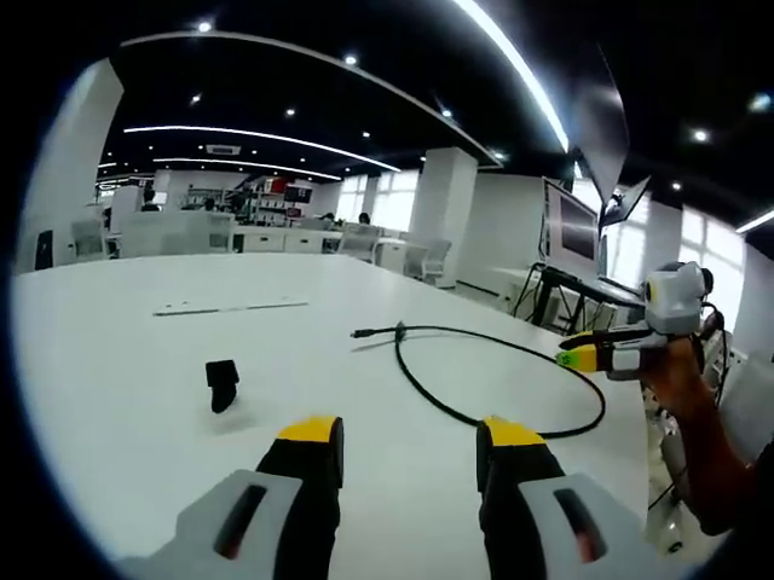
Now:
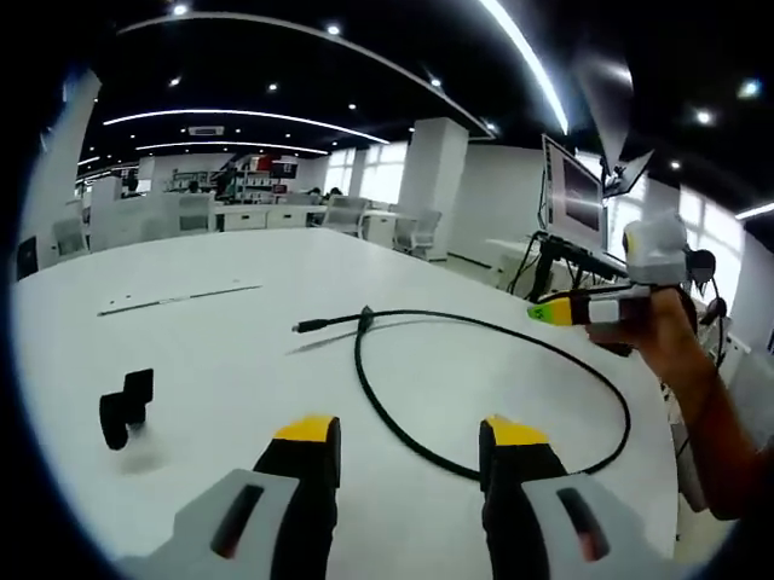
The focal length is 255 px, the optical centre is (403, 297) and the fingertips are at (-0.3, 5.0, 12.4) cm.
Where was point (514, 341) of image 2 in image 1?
[517, 353]
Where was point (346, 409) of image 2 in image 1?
[384, 404]
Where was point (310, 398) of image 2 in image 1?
[360, 392]
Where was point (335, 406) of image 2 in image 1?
[376, 401]
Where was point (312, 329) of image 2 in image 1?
[364, 336]
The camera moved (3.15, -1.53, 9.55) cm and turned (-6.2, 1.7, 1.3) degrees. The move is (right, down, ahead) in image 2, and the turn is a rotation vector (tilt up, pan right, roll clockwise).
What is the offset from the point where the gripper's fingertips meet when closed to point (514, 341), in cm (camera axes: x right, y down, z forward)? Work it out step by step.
In image 1: (517, 353)
Lens distortion: too large to triangulate
Depth by eye ≈ 32.4 cm
Right of the camera ≈ 15.3 cm
Down from the camera ≈ 6.1 cm
Offset = (right, down, depth) − fingertips = (15.3, 6.1, 32.4) − (-0.3, 5.0, 12.4) = (15.6, 1.1, 20.0) cm
Is that point where the fingertips would close? no
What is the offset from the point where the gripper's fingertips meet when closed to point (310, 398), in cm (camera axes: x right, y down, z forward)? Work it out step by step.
In image 1: (360, 392)
Lens distortion: too large to triangulate
Depth by eye ≈ 17.8 cm
Right of the camera ≈ -7.3 cm
Down from the camera ≈ 7.9 cm
Offset = (right, down, depth) − fingertips = (-7.3, 7.9, 17.8) − (-0.3, 5.0, 12.4) = (-7.0, 2.9, 5.4) cm
Is that point where the fingertips would close? no
